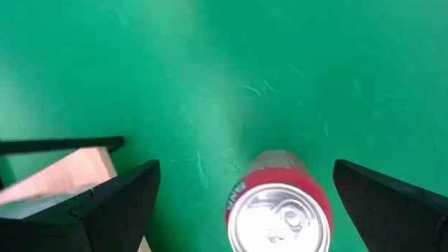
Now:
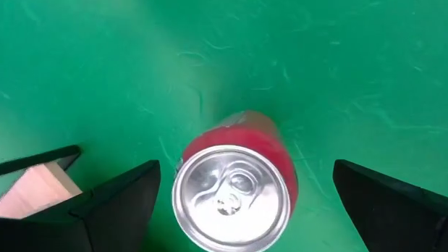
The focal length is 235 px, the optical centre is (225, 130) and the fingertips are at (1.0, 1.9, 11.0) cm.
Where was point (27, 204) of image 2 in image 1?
[71, 180]
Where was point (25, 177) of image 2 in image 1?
[76, 154]
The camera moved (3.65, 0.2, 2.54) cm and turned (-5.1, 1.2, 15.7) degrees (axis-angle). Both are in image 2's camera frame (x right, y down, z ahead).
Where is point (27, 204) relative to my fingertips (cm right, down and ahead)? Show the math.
Same point in image 1: (71, 180)
Lens distortion: small
Without the rotation = (71, 180) rotated by (5.1, -1.2, -15.7) degrees = (84, 199)
Parallax in x = 84 − 27 = 57 px
Pixels from centre = 84 − 225 = -141 px
Depth = (focal length × move right − pixels from centre × move ahead) / parallax = (235 × 3.65 − (-141) × 2.54) / 57 = (857.75 − (-358.14)) / 57 = 1215.89 / 57 = 21.3 cm
Right of the camera ≈ -18.2 cm
Down from the camera ≈ 6.9 cm
Offset = (right, down, depth) − fingertips = (-18.2, 6.9, 21.3) − (1.0, 1.9, 11.0) = (-19.2, 5.0, 10.3) cm
Between the fingers? no
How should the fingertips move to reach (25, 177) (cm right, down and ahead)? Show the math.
Same point in image 1: (76, 154)
Lens distortion: small
Without the rotation = (76, 154) rotated by (5.1, -1.2, -15.7) degrees = (80, 173)
Parallax in x = 80 − 25 = 55 px
Pixels from centre = 80 − 225 = -145 px
Depth = (focal length × move right − pixels from centre × move ahead) / parallax = (235 × 3.65 − (-145) × 2.54) / 55 = (857.75 − (-368.3)) / 55 = 1226.05 / 55 = 22.3 cm
Right of the camera ≈ -19.2 cm
Down from the camera ≈ 4.5 cm
Offset = (right, down, depth) − fingertips = (-19.2, 4.5, 22.3) − (1.0, 1.9, 11.0) = (-20.2, 2.6, 11.3) cm
Between the fingers? no
